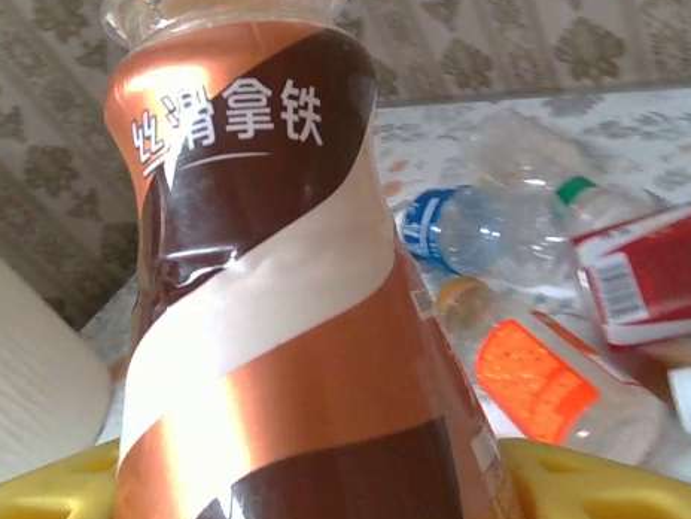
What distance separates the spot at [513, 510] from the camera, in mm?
Approximately 67 mm
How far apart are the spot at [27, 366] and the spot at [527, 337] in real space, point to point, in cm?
Approximately 41.6 cm
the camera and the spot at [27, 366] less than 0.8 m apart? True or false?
True
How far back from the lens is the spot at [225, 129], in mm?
Approximately 62 mm
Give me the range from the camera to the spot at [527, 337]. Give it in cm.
Approximately 31.3 cm
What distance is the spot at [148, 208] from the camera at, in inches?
Approximately 2.5 in
